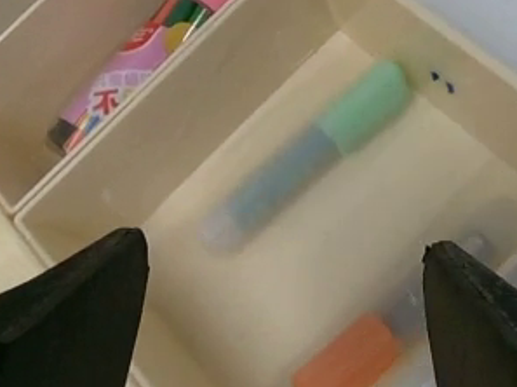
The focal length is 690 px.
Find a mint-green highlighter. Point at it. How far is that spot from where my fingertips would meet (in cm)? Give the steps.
Where the fingertips would meet: at (280, 253), depth: about 14.9 cm
Mint-green highlighter: at (361, 114), depth: about 31.0 cm
Ahead = object depth - fingertip depth = 31.0 - 14.9 = 16.1 cm
Right of the fingertips: about 3.0 cm
Down from the fingertips: about -4.5 cm
Distance = sqrt(ahead^2 + right^2 + down^2) = sqrt(16.1^2 + 3.0^2 + (-4.5)^2) = 17.0 cm
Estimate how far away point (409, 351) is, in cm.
27.0
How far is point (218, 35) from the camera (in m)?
0.278
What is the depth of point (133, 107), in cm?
27.0
